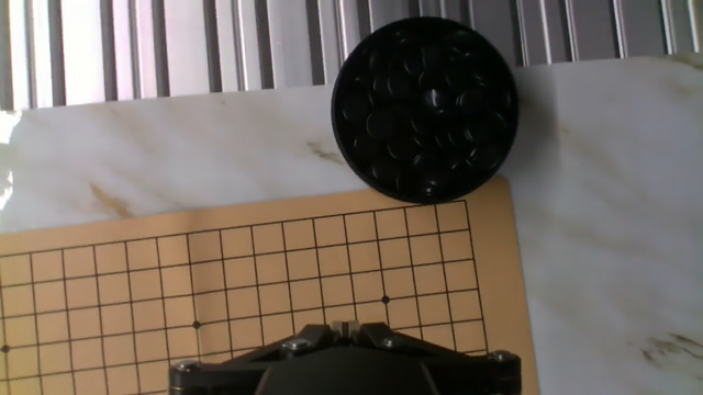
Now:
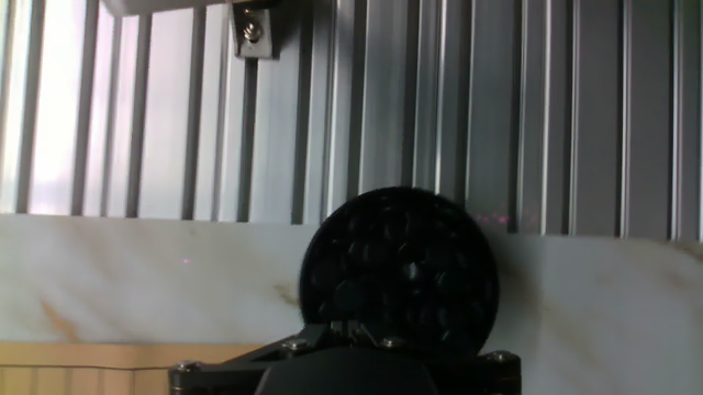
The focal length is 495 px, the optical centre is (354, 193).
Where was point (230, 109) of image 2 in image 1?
out of view
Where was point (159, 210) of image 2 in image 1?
[189, 86]
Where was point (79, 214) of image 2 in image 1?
[114, 99]
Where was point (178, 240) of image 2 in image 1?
[210, 112]
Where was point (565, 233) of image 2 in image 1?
[569, 60]
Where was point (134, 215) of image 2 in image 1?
[166, 94]
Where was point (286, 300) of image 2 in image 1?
[320, 154]
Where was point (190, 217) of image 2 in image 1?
[219, 90]
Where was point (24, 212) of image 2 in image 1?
[63, 104]
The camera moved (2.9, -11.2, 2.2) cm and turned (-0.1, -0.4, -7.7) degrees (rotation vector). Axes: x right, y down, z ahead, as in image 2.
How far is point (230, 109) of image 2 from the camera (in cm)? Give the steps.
Same point in image 1: out of view, so can't triangulate
Estimated depth ≈ 36.8 cm
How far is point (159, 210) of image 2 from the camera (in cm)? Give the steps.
Same point in image 1: (189, 86)
Lens distortion: small
Corrected for the turn = (189, 86) rotated by (0.1, 0.4, 7.7) degrees = (209, 64)
Disparity in y = 64 − 210 = -146 px
Pixels from centre = 64 − 193 = -129 px
Depth = (focal length × move down − pixels from centre × move ahead) / disparity = (495 × (-11.2) − (-129) × 2.2) / (-146) = (-5544 − (-283.8)) / (-146) = -5260.2 / (-146) = 36.0 cm
